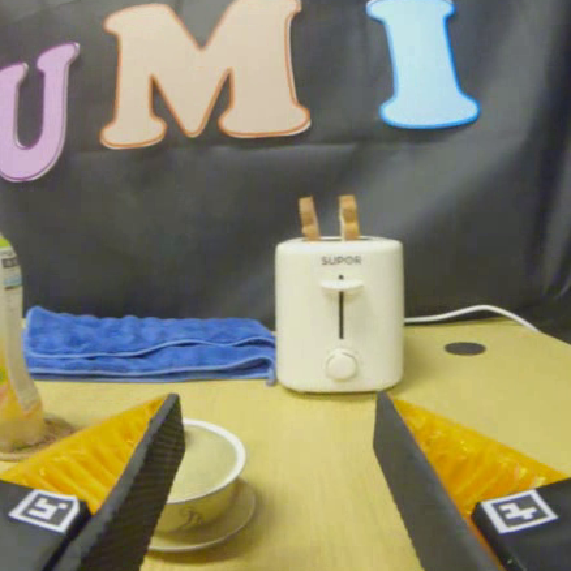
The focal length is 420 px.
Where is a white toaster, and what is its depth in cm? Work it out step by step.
Pixel: (338, 273)
Opposite edges: (275, 314), (403, 314)
Apparent span = 403 - 275 = 128 px
True span ~ 13.4 cm
Depth = focal length * true span / apparent span = 420 * 13.4 / 128 = 44.0 cm
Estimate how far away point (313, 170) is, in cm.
74.2
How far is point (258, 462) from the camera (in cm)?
28.2
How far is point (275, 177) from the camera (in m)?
0.746
